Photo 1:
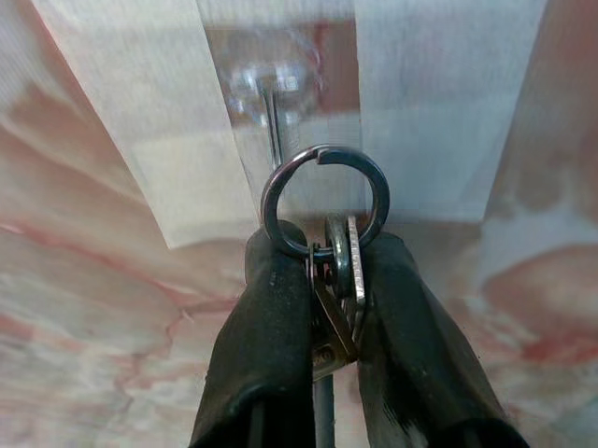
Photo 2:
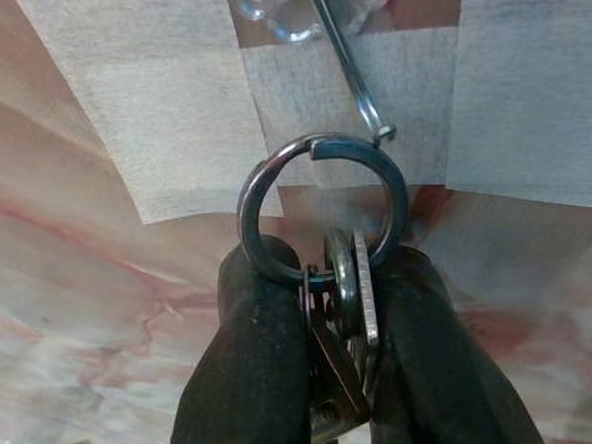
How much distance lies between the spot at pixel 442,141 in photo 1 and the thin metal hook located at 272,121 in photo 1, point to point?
4 centimeters.
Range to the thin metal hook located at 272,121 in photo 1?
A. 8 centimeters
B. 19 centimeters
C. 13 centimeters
A. 8 centimeters
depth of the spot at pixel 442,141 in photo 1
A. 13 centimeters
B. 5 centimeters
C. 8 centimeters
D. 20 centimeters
C. 8 centimeters
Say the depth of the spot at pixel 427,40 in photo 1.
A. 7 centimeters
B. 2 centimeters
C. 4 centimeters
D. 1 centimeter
A. 7 centimeters
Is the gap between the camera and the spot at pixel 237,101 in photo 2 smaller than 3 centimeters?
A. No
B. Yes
A. No
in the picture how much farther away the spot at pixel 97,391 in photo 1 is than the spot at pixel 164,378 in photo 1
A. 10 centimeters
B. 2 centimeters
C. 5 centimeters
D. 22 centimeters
C. 5 centimeters
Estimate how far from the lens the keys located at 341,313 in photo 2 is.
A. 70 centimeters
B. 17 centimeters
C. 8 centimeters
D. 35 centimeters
C. 8 centimeters
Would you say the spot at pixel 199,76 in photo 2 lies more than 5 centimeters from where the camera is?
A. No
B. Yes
B. Yes
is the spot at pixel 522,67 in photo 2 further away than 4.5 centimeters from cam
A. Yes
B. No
A. Yes
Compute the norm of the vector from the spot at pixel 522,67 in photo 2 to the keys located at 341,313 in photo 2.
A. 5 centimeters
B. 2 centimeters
A. 5 centimeters
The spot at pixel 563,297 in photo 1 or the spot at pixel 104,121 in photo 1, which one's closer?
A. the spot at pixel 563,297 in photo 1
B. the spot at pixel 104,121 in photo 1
B. the spot at pixel 104,121 in photo 1
